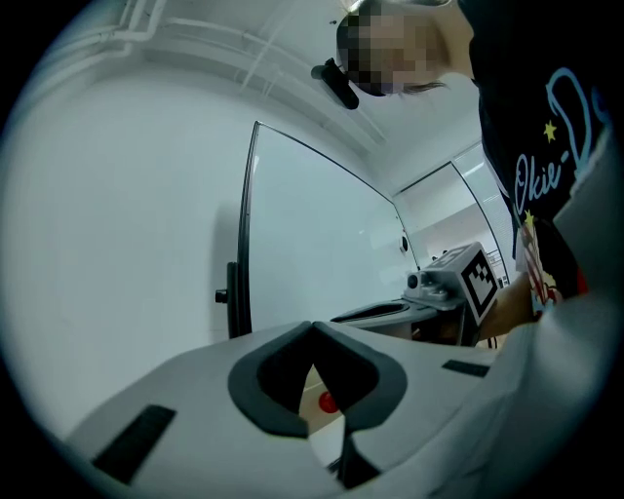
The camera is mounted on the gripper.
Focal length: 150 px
Operator: Camera distance of the spot at column 369, row 261?
Options: 7.7 cm | 14.3 cm | 26.6 cm | 49.6 cm
Robot: 49.6 cm
Operator: Camera distance of the spot at column 212, row 137?
Options: 107.0 cm | 31.2 cm | 57.8 cm
Robot: 57.8 cm
Operator: Camera distance of the spot at column 337, row 154?
Options: 310.8 cm | 627.2 cm | 154.0 cm
Robot: 154.0 cm
Operator: Camera distance of the spot at column 325, row 116?
Options: 464.9 cm | 155.5 cm | 322.7 cm | 224.0 cm
Robot: 155.5 cm
Operator: Camera distance of the spot at column 373, row 132?
Options: 280.1 cm | 175.6 cm
Robot: 175.6 cm
